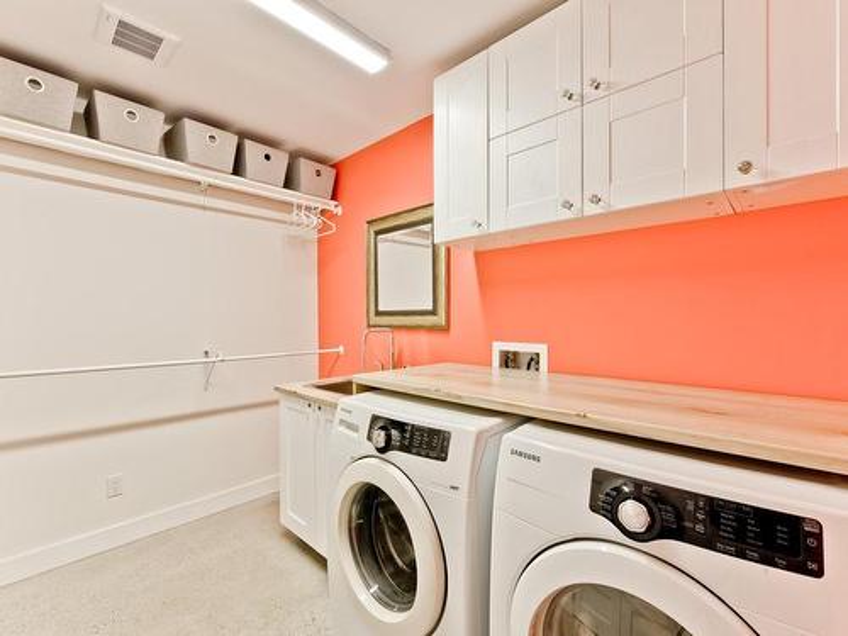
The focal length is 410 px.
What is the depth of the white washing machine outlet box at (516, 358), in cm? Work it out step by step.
Edge pixels: (491, 355), (548, 358)
Real span ~ 28.3 cm
Span in the image = sqrt((548 - 491)**2 + (358 - 355)**2) = 57 px
Distance = focal length * real span / span in the image = 410 * 28.3 / 57 = 203.6 cm
